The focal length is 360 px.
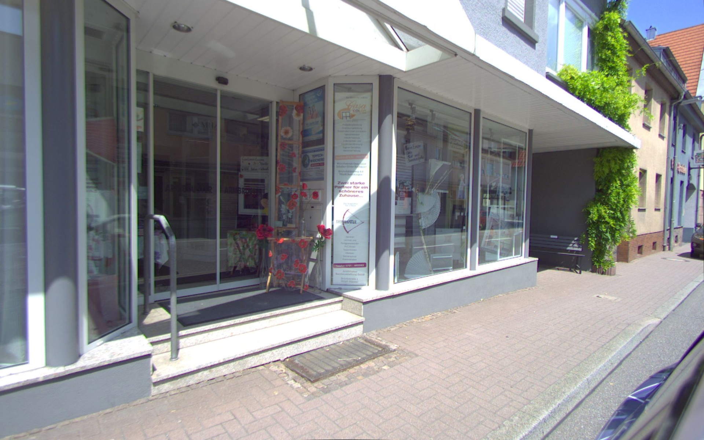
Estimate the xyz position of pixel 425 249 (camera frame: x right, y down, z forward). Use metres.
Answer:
(1.14, 0.47, 5.31)

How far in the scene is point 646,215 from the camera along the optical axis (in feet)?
40.4

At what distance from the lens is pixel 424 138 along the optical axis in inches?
230

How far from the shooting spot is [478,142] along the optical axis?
6.51 meters

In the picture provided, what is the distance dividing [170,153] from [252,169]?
9.17 ft

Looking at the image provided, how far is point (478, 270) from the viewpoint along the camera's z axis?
5693 millimetres

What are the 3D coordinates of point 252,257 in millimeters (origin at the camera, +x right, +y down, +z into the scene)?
(-1308, 549, 5021)

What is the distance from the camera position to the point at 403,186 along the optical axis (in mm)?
5373

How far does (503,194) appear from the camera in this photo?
7.25 metres

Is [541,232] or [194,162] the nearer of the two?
[194,162]

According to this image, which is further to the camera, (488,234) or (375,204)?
(488,234)

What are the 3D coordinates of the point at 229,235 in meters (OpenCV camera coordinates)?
(-1.65, 0.26, 5.08)

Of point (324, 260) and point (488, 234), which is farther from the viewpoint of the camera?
point (488, 234)

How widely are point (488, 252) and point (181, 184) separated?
548 cm

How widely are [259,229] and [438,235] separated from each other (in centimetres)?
282

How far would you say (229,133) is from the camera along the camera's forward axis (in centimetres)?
639

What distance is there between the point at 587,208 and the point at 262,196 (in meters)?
8.15

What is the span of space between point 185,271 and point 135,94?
303 centimetres

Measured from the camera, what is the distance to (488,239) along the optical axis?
6918 millimetres

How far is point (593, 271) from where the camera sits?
8838mm

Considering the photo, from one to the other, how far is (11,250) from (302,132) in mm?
3063

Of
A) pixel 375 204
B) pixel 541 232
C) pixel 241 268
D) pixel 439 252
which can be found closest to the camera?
pixel 375 204

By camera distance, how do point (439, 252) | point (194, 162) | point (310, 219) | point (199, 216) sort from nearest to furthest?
point (310, 219), point (439, 252), point (194, 162), point (199, 216)
